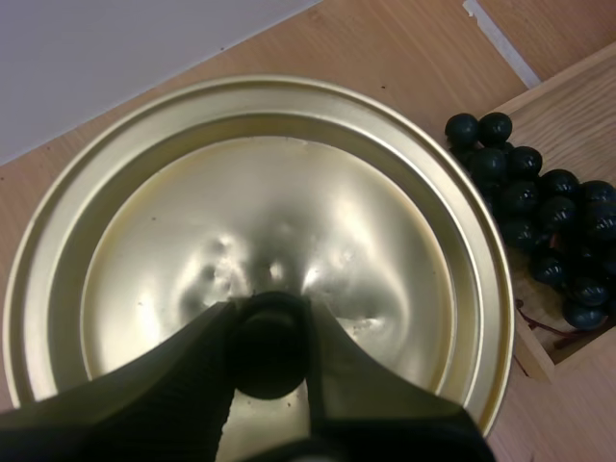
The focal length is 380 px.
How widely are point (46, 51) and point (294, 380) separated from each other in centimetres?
31.0

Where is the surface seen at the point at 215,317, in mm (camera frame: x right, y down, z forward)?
(-29, 25, 109)

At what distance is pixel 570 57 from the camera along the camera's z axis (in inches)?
11.18

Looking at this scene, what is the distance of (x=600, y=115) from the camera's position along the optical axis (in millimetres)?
266

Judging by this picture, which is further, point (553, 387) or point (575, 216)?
point (553, 387)

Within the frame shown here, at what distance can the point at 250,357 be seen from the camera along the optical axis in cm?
11.3

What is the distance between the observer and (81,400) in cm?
6.3

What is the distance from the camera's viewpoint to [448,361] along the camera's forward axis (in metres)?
0.15

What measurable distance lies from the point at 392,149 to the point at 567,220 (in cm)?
12.9

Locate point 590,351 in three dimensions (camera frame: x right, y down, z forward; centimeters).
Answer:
(16.4, 7.3, 22.0)

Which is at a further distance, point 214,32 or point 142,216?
point 214,32

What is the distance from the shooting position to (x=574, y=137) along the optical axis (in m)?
0.26

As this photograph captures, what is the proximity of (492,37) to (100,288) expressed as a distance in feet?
1.03

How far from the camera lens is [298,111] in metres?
0.14

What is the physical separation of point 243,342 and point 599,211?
0.20 meters

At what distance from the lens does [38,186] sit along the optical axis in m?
0.26

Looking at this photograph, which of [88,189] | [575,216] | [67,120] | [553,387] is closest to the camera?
[88,189]

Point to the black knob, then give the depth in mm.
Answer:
(271, 335), 112 mm
